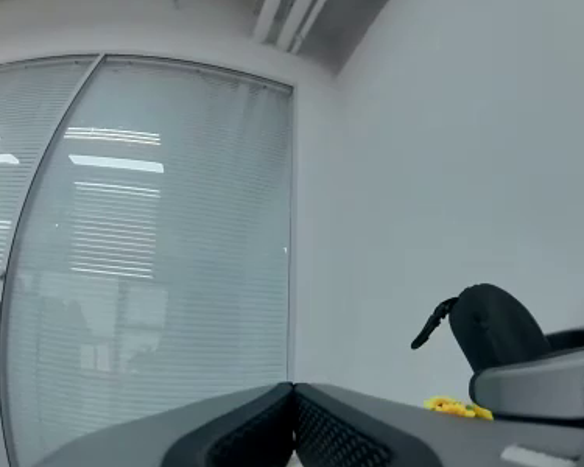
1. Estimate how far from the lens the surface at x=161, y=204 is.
81.3 cm
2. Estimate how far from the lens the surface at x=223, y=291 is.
78.4 cm
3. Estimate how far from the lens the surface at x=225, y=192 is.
92.0 cm
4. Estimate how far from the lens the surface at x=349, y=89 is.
128.3 cm
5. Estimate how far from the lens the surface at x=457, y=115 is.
60.5 cm
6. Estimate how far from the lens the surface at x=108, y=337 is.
59.4 cm
